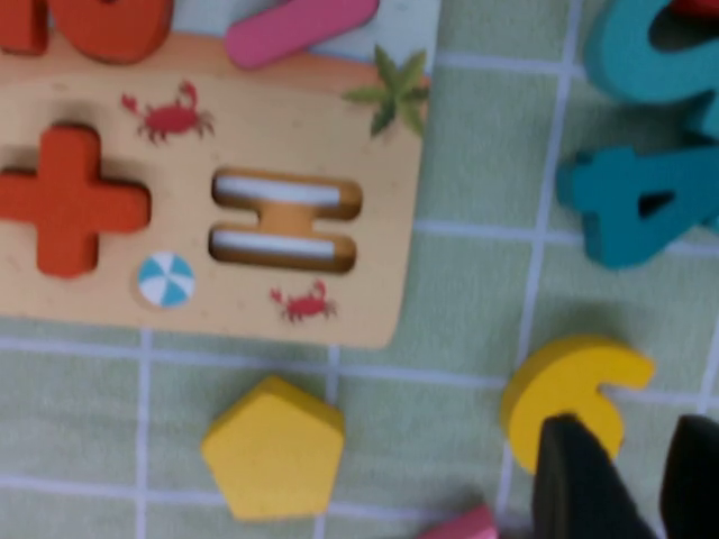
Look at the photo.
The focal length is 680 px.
- the yellow hexagon block at (273, 449) depth (cm): 16.5
- viewer distance to the point at (529, 47) (cm): 15.5
- real distance the point at (495, 34) to the yellow hexagon block at (273, 449) (cm): 11.0
- d(the point at (529, 47), the point at (234, 128)) (cm): 6.9
